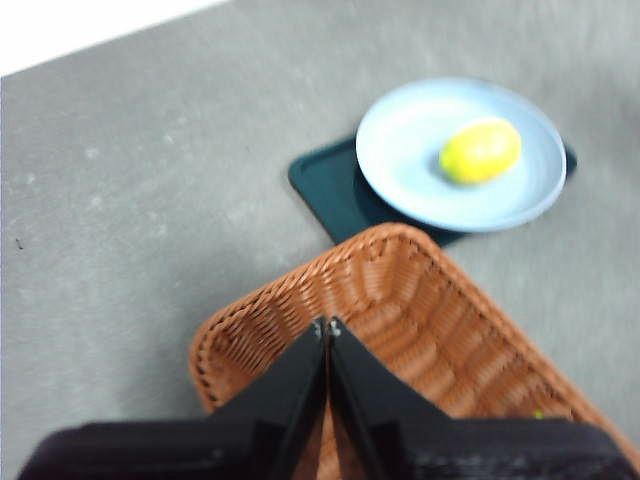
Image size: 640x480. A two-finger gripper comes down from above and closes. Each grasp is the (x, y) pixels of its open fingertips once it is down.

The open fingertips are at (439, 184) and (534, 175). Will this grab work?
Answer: No

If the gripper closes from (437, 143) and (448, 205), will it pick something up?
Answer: No

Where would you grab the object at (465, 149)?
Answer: [[432, 160], [523, 152]]

